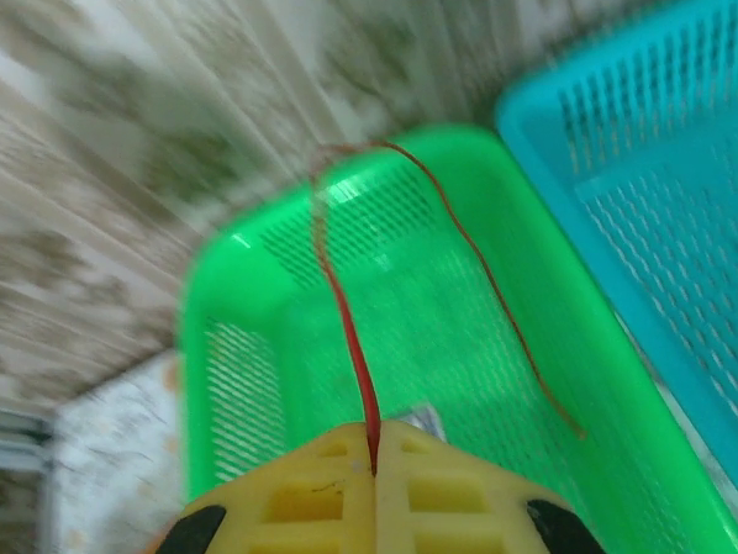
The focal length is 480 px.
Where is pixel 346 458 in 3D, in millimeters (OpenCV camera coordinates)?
(-4, 29, 78)

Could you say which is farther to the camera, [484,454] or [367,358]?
[367,358]

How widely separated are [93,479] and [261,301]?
0.237 m

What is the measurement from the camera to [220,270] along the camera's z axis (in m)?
0.377

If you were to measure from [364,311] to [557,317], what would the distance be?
0.168 meters

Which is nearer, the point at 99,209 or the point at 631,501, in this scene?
the point at 631,501

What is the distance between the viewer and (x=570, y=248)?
0.266 m

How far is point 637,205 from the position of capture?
0.364 metres

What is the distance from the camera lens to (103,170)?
12.41 inches

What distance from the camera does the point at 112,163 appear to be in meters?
0.313

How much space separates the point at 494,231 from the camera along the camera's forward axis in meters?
0.364

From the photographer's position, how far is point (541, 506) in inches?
2.46

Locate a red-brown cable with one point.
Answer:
(352, 333)

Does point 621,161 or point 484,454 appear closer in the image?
point 484,454

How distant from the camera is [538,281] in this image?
302 mm

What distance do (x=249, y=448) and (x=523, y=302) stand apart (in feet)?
0.729

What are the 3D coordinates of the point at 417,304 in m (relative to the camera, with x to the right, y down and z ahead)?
(0.040, 0.022, 0.394)

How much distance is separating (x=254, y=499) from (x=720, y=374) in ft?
1.089
